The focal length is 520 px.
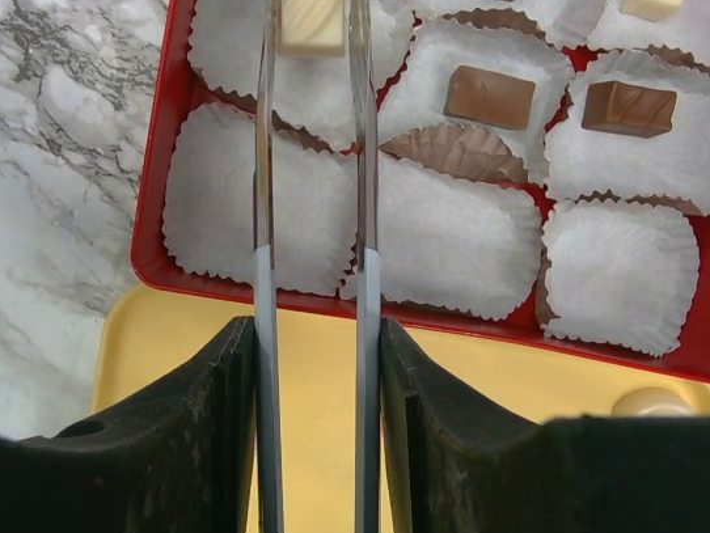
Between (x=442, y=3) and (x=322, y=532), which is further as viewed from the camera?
(x=322, y=532)

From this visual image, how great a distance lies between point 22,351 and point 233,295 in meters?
0.124

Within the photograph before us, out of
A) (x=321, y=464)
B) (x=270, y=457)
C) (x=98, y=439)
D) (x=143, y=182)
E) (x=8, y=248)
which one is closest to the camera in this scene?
(x=98, y=439)

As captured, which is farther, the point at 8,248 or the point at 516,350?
the point at 516,350

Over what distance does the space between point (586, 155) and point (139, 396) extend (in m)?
0.223

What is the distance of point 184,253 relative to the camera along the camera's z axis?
0.220 meters

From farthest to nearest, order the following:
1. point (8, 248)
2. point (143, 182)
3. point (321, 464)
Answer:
1. point (321, 464)
2. point (8, 248)
3. point (143, 182)

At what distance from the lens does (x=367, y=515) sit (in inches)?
4.83

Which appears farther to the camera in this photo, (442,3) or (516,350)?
(516,350)

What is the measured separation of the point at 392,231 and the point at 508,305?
2.62 inches

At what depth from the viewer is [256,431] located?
0.131m

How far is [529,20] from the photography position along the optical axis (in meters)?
0.214

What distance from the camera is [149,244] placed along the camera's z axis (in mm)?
190

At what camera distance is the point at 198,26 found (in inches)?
7.90

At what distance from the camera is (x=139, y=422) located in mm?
75

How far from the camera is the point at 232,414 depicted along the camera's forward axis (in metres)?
0.106

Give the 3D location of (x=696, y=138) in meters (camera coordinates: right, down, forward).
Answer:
(0.158, -0.060, 0.240)

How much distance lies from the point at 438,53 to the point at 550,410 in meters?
0.183

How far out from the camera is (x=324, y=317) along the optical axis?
243mm

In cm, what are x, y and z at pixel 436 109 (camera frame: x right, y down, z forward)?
(3.6, -7.0, 23.0)

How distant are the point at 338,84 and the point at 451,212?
7.8 cm

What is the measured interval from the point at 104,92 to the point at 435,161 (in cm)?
14.9

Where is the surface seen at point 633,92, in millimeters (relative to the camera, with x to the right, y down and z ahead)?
(123, -77, 228)
